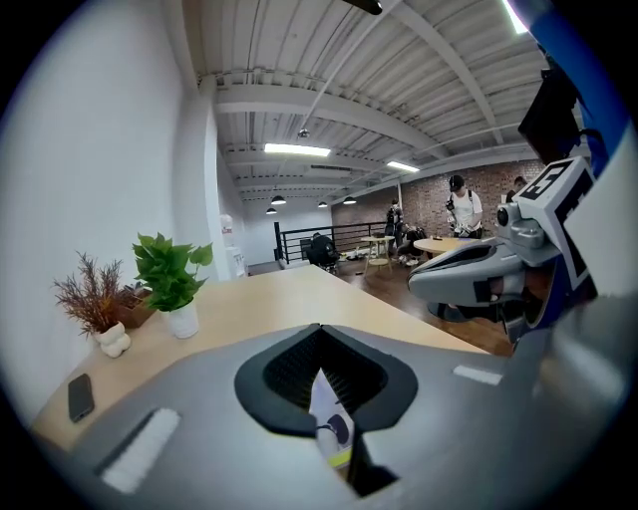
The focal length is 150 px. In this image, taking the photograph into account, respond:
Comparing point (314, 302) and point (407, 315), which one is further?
point (314, 302)

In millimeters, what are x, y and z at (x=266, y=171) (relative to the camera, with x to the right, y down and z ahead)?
(-1622, -2556, 4361)

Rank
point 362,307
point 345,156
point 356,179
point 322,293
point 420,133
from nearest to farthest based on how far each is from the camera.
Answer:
point 362,307
point 322,293
point 420,133
point 345,156
point 356,179

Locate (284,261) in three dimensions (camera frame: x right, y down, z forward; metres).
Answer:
(-0.925, 0.291, 4.186)

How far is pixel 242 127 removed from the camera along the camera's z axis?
2149mm

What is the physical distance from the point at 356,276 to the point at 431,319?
1.66 metres

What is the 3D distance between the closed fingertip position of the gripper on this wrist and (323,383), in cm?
18.3

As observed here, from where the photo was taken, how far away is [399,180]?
185.49 inches

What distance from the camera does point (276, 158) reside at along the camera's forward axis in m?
3.26

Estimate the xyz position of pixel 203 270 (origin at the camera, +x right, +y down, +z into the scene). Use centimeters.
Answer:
(-103.0, 17.6, 117.1)

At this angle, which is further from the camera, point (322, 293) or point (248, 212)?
point (248, 212)

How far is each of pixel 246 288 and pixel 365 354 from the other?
2.365 ft

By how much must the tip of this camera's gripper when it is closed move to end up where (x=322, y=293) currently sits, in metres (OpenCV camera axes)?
(0.012, 0.109, 0.453)

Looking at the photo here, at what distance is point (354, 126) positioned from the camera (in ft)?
8.09

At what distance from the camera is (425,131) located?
94.54 inches

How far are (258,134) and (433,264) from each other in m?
3.58

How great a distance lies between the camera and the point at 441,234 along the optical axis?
373.8 cm

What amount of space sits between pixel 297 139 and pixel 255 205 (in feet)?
10.17

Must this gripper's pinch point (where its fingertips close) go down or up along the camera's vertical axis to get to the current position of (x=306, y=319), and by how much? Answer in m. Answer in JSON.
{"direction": "down", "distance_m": 0.140}

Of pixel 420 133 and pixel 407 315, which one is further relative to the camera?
pixel 420 133

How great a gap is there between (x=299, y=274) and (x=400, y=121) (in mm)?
3494

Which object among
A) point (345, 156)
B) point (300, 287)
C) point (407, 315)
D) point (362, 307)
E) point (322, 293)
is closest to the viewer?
point (407, 315)

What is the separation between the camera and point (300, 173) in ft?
15.62

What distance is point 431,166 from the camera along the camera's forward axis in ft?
11.82

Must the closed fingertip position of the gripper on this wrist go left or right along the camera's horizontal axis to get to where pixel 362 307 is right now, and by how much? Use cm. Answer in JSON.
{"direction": "right", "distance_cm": 13.1}

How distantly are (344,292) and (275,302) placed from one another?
0.845 feet

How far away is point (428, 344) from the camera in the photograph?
0.24 metres
